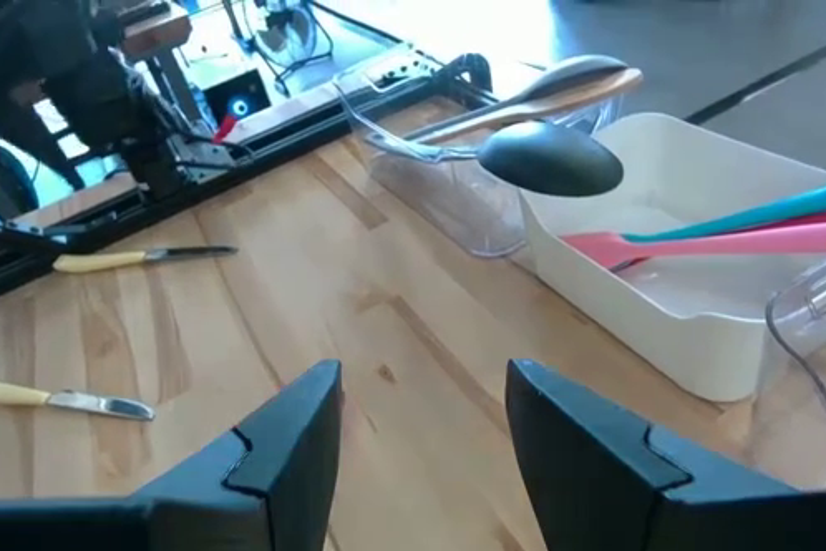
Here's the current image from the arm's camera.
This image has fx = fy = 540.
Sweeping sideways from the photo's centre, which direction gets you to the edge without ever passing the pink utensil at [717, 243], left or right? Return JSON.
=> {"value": "left"}
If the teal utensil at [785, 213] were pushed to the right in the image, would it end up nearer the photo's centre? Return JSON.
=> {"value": "no"}
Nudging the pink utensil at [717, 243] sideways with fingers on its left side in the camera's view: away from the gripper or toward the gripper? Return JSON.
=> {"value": "away from the gripper"}
